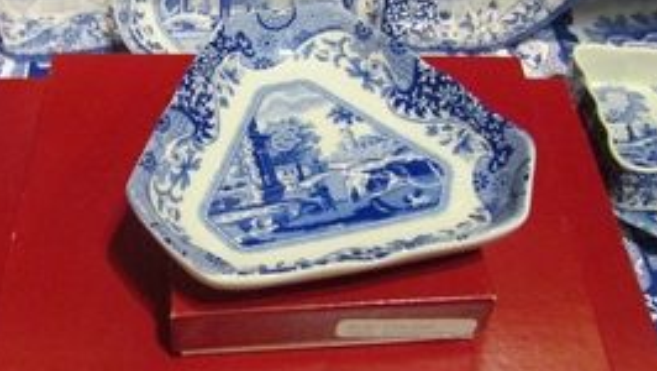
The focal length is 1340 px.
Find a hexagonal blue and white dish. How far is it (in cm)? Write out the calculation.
Position in the image: (324, 154)
Opposite edges: (142, 159), (532, 154)
Span in pixels = sqrt((532 - 142)^2 + (159 - 154)^2) = 390 px
Real span ≈ 19.6 cm
Distance from the camera = focal length * real span / span in pixels = 1340 * 19.6 / 390 = 67.3 cm
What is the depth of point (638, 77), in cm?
81.5
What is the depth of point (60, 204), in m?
0.67
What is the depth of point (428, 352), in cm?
61.9
